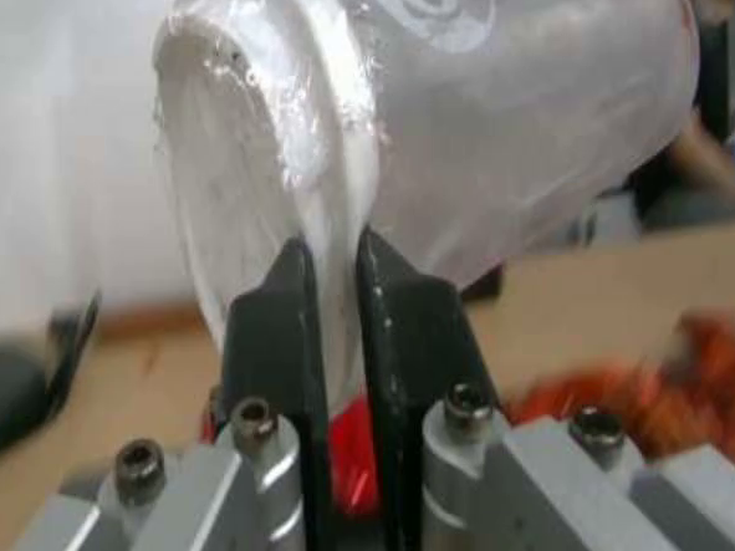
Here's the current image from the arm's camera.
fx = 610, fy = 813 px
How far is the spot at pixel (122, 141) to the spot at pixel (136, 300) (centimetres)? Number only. 11.6
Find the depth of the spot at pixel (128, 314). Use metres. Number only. 0.561
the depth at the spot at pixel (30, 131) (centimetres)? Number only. 52.5
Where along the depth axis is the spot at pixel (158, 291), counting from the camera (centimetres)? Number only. 56.2
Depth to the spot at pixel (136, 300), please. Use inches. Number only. 22.0
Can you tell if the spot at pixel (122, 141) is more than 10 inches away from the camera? Yes
